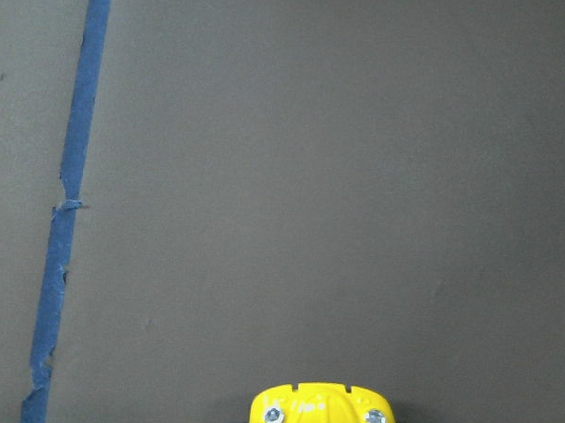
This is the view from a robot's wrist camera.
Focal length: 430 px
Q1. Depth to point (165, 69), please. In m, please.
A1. Approximately 0.203 meters.

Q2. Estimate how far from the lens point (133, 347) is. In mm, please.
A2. 181 millimeters or so.

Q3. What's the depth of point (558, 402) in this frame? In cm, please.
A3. 18.0 centimeters.

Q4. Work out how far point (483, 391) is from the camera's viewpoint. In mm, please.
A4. 180 millimeters.

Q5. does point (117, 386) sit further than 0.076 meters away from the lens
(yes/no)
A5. Yes

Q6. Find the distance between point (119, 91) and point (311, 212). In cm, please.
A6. ~10.4 centimeters

